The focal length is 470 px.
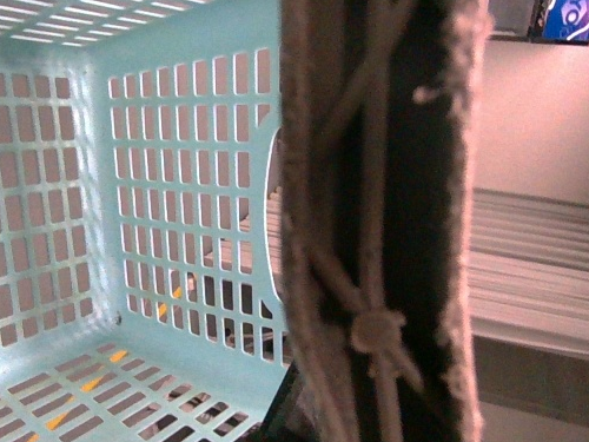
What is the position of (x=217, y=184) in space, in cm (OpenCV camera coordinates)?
(-4.8, -2.3, 29.3)

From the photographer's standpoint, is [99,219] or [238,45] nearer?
[238,45]

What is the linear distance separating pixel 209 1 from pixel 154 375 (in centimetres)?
23.8

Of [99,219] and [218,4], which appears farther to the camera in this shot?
[99,219]

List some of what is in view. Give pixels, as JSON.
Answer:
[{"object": "brown handle", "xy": [378, 236]}]

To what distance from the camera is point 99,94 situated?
1.072 feet

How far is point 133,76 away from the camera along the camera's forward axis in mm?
307

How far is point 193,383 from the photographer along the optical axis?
310 mm

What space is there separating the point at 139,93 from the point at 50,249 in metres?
0.13

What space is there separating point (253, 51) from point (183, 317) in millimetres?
187

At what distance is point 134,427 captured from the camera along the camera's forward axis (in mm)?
272

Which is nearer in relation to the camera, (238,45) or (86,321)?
(238,45)

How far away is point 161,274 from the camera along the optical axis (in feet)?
1.13

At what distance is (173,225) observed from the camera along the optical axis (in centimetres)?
32.5

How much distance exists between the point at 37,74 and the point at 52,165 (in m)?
0.06

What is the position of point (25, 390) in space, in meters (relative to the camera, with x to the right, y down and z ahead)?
(-0.173, 0.109, 0.298)

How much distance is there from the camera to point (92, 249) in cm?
35.5

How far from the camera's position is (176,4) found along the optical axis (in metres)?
0.24
